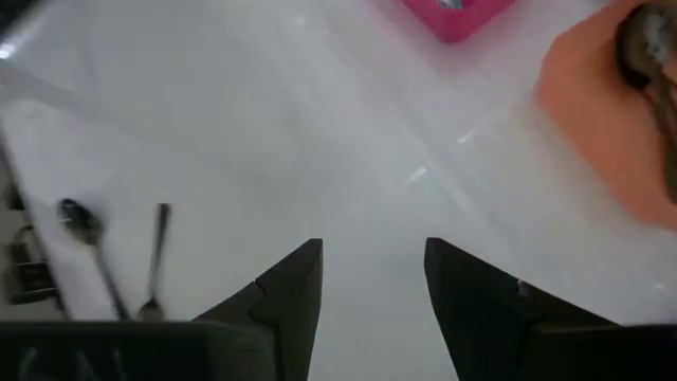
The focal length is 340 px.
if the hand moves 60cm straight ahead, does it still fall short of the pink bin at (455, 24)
No
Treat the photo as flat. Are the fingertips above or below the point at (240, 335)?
Above
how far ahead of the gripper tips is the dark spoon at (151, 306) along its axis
23.7cm
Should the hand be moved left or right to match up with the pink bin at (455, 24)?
Right
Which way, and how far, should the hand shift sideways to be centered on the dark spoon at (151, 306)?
23.7cm left
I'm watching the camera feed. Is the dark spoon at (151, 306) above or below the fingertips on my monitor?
Below
